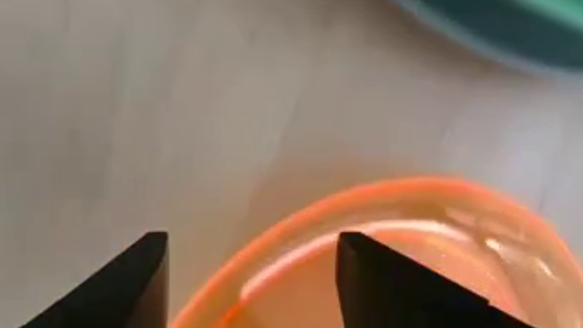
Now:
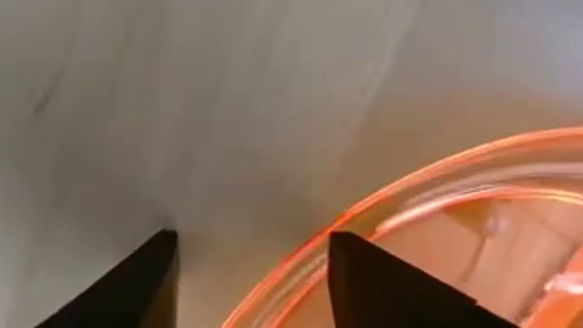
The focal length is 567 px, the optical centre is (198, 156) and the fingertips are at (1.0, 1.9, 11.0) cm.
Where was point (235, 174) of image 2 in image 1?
[174, 216]
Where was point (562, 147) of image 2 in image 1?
[407, 197]
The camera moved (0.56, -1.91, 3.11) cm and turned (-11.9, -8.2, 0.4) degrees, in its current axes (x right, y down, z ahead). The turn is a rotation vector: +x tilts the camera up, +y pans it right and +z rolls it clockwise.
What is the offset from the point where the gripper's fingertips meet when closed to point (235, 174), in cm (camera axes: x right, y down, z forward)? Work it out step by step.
Match in image 1: (174, 216)
Lens distortion: small
Corrected for the turn = (174, 216) rotated by (11.9, 8.2, -0.4) degrees = (256, 97)
Parallax in y = 97 - 174 = -77 px
Pixels from centre = 97 - 156 = -59 px
Depth = (focal length * move down - pixels from centre * move ahead) / parallax = (567 * (-1.91) - (-59) * 3.11) / (-77) = (-1082.97 - (-183.49)) / (-77) = -899.48 / (-77) = 11.7 cm
Right of the camera = (x - centre x) * depth / focal length = (235 - 198) * 11.7 / 567 = 0.8 cm
Down from the camera = (y - centre y) * depth / focal length = (174 - 156) * 11.7 / 567 = 0.4 cm
Offset = (right, down, depth) - fingertips = (0.8, 0.4, 11.7) - (1.0, 1.9, 11.0) = (-0.2, -1.5, 0.7) cm
Between the fingers? maybe
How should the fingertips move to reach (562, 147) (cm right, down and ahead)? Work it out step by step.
Match in image 1: (407, 197)
Lens distortion: small
Corrected for the turn = (407, 197) rotated by (11.9, 8.2, -0.4) degrees = (507, 75)
Parallax in y = 75 - 147 = -72 px
Pixels from centre = 75 - 156 = -81 px
Depth = (focal length * move down - pixels from centre * move ahead) / parallax = (567 * (-1.91) - (-81) * 3.11) / (-72) = (-1082.97 - (-251.91)) / (-72) = -831.06 / (-72) = 11.5 cm
Right of the camera = (x - centre x) * depth / focal length = (562 - 198) * 11.5 / 567 = 7.4 cm
Down from the camera = (y - centre y) * depth / focal length = (147 - 156) * 11.5 / 567 = -0.2 cm
Offset = (right, down, depth) - fingertips = (7.4, -0.2, 11.5) - (1.0, 1.9, 11.0) = (6.4, -2.1, 0.5) cm
Between the fingers? no
